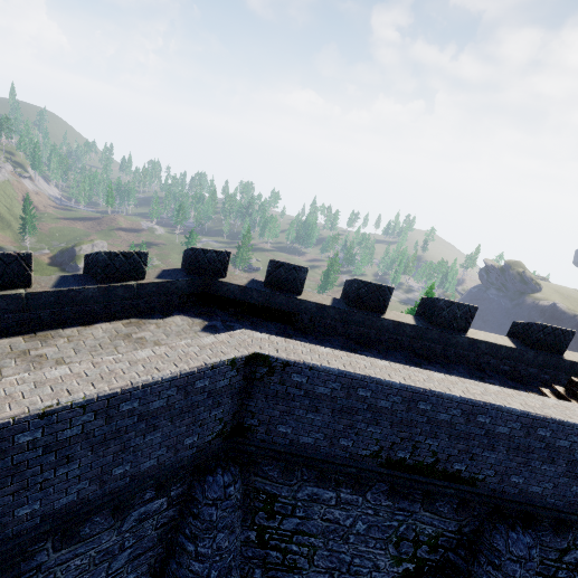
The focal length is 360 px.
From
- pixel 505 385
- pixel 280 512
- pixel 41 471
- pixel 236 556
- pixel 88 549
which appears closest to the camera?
pixel 41 471

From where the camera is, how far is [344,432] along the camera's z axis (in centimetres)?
906

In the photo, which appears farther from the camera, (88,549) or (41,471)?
(88,549)

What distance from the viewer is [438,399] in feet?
28.7

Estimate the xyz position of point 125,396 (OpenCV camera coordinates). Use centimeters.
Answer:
(-288, 189, 621)

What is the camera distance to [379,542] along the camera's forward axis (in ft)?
36.2

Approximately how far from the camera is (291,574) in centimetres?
1121

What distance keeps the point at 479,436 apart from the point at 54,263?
89120 millimetres

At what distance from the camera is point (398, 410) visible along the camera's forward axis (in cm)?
885

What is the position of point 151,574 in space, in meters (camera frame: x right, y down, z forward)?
(-3.77, 7.77, 9.84)

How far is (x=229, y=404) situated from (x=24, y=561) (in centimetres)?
470

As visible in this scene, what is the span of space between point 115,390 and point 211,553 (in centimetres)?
615

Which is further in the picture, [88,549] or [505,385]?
[505,385]

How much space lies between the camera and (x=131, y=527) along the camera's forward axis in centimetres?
848

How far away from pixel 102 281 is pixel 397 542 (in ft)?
37.5

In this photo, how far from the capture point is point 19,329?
831 centimetres

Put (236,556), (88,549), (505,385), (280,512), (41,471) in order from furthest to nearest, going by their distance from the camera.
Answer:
(505,385) > (280,512) > (236,556) > (88,549) > (41,471)

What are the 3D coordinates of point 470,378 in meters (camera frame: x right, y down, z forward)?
(5.88, 2.92, 12.13)

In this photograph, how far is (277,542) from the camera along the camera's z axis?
435 inches

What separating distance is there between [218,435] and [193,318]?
3911 millimetres

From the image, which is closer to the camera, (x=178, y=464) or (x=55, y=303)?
(x=178, y=464)

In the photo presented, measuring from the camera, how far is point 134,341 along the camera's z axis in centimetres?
924

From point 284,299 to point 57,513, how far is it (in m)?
7.94
